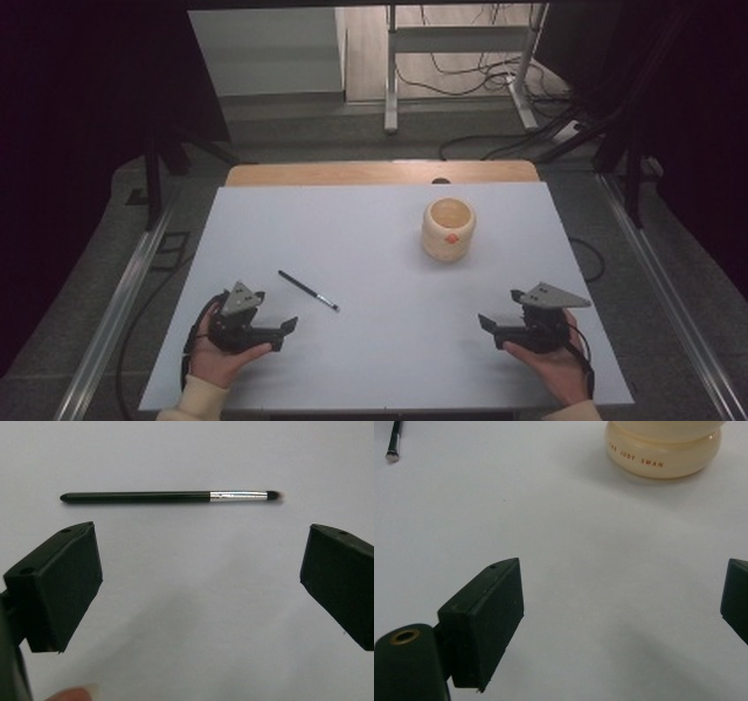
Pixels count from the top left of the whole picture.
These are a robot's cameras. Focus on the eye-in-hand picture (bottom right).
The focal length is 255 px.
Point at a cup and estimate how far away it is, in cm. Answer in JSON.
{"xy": [665, 449], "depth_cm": 19.2}
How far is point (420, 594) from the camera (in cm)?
16.2
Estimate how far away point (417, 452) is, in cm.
26.8
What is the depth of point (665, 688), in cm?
12.3
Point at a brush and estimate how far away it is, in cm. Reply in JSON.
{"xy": [392, 439], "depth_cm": 27.3}
